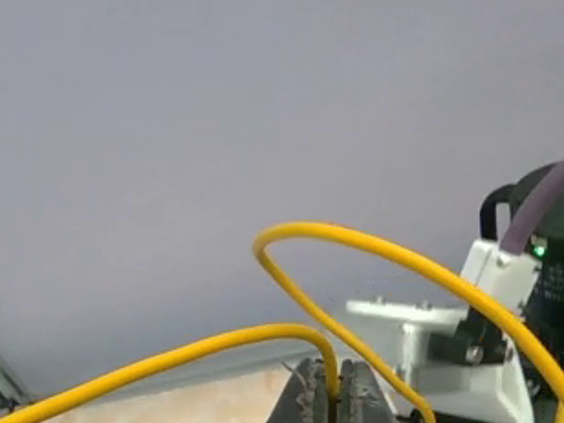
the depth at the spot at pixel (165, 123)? About 0.773 metres
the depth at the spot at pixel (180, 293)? About 0.905 metres
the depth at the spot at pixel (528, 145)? About 0.777 metres
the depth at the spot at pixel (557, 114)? About 0.756 metres
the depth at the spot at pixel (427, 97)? About 0.748 metres
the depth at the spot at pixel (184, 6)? About 0.703 metres
